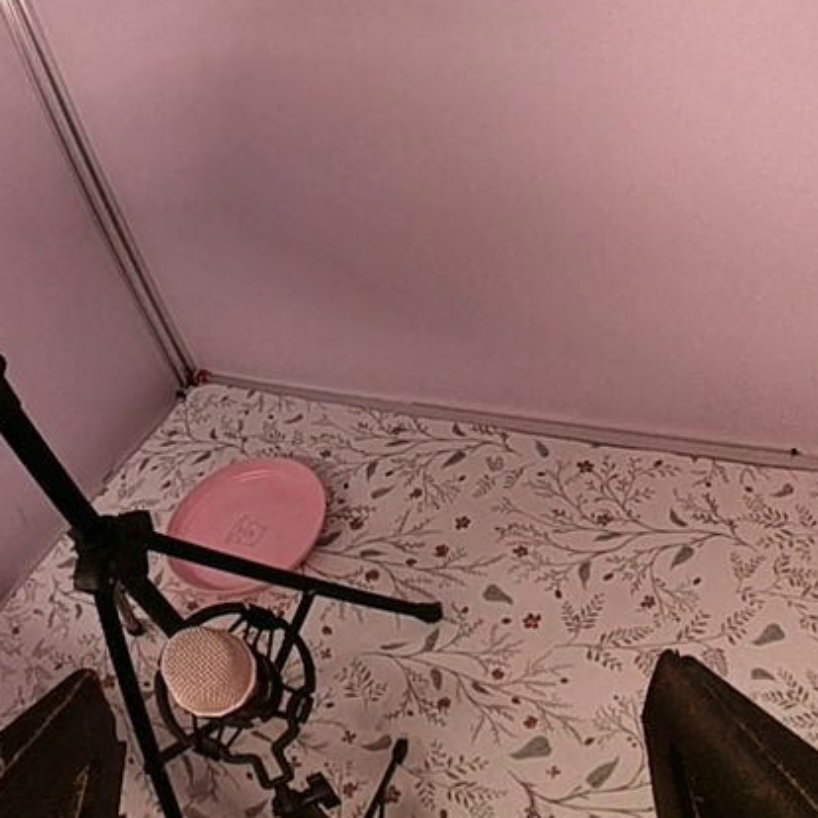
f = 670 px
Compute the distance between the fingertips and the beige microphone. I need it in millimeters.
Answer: 255 millimetres.
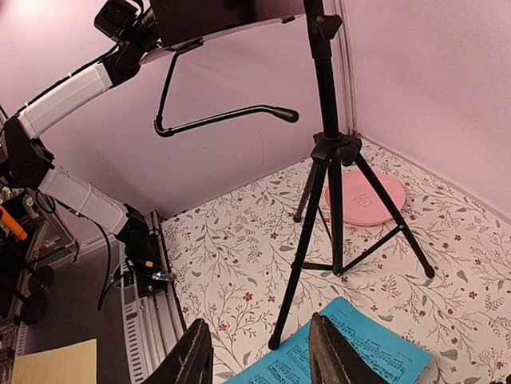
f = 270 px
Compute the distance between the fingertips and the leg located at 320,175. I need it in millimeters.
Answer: 250 millimetres.
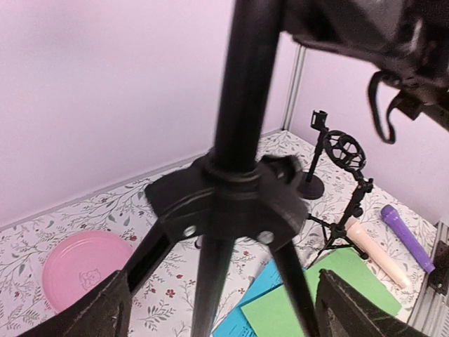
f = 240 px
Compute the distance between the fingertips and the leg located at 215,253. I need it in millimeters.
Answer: 24 millimetres.
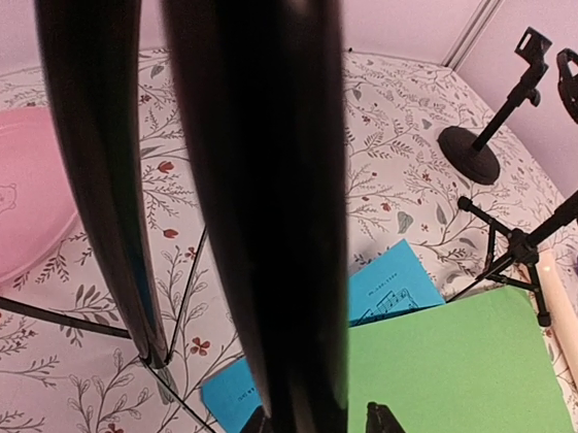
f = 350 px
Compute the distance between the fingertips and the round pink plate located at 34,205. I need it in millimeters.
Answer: 290 millimetres.
